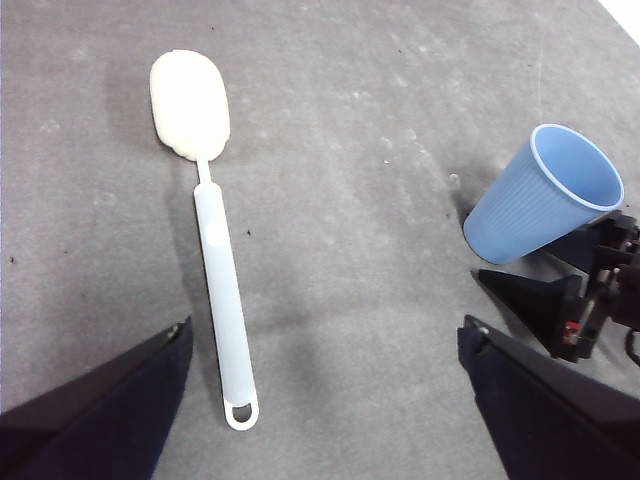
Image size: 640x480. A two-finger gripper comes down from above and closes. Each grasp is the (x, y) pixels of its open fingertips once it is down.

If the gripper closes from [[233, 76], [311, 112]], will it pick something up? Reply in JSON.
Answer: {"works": false, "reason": "misses"}

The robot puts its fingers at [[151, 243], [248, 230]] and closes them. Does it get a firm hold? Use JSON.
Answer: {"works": false, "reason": "off_balance"}

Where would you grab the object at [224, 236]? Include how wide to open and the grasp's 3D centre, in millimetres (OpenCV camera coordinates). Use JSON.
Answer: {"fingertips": [[175, 171], [226, 175]], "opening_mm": 37, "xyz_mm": [-94, -50, 339]}

